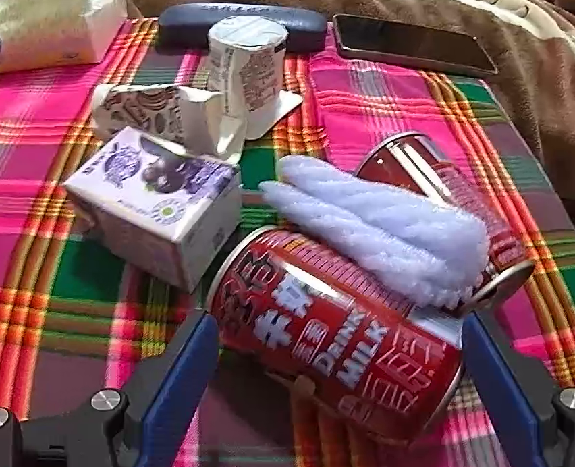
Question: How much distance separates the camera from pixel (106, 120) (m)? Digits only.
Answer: 0.203

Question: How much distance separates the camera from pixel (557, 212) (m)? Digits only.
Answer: 0.231

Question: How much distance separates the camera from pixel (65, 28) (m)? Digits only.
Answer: 0.268

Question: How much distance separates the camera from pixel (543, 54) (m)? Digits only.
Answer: 0.537

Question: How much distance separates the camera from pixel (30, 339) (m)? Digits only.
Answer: 0.157

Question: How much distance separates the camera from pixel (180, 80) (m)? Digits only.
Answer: 0.288

